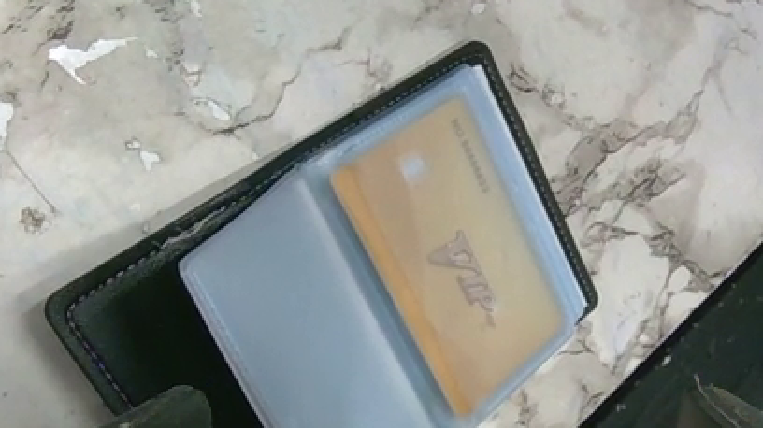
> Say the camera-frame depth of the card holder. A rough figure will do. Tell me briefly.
That's 188 mm.
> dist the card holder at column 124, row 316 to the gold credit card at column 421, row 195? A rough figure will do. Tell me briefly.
It comes to 90 mm.
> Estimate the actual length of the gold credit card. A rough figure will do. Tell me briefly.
My estimate is 84 mm.
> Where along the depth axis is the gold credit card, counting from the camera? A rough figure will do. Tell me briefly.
240 mm.
